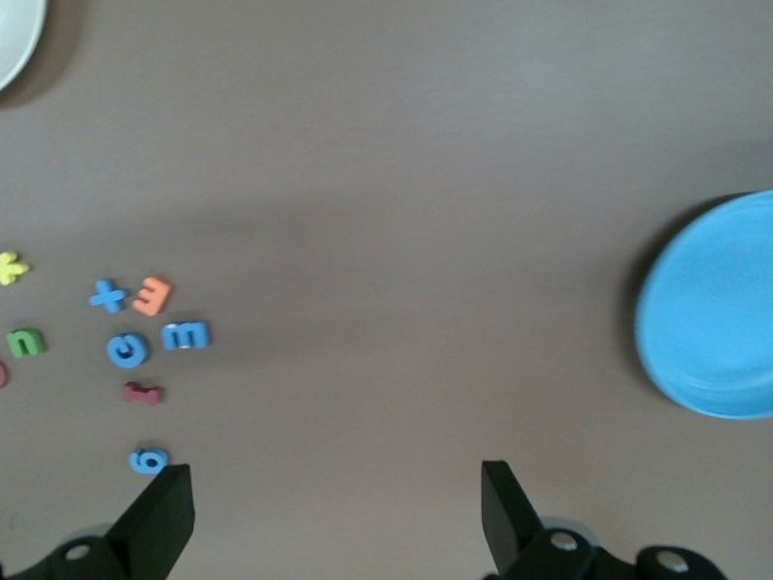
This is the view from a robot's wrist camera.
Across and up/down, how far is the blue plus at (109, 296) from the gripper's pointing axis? The in-plane displacement from the gripper axis to the blue plus at (109, 296) amounts to 21.0 cm left and 2.5 cm up.
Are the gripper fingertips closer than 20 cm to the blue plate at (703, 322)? Nope
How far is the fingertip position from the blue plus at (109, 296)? The blue plus at (109, 296) is located 33.8 cm from the end effector's fingertips.
